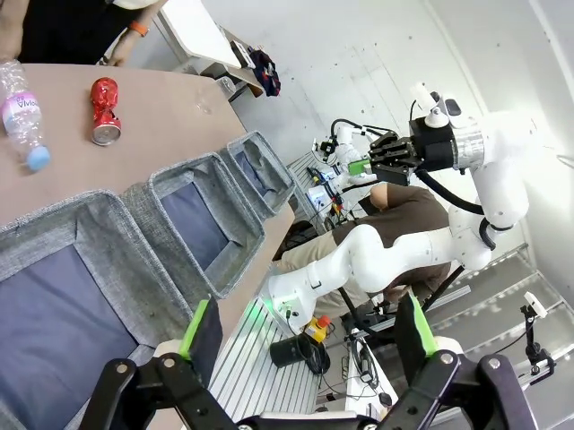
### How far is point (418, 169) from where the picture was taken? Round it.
Approximately 0.51 m

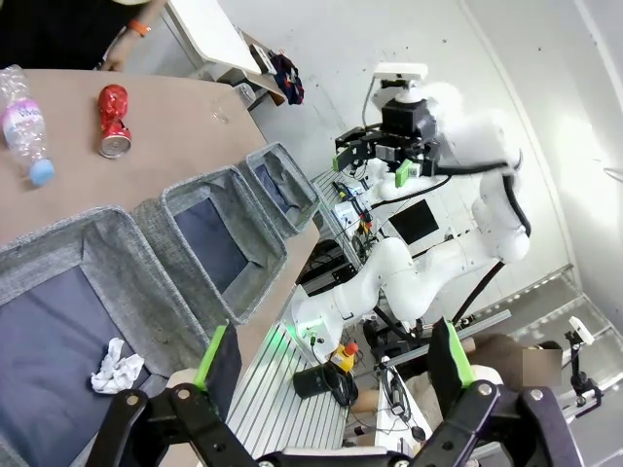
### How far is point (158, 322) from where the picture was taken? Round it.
Approximately 0.40 m

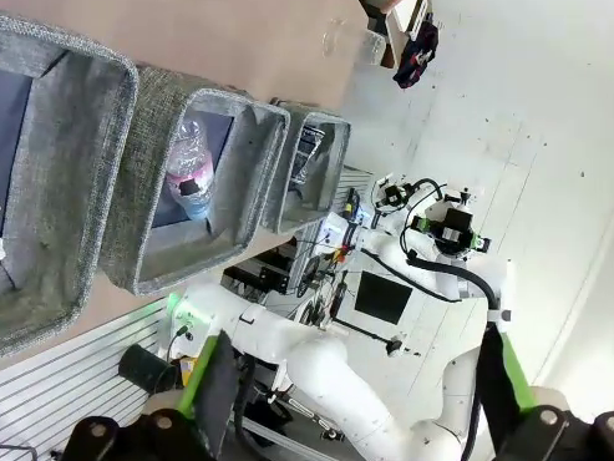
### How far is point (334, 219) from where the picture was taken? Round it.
Approximately 2.18 m

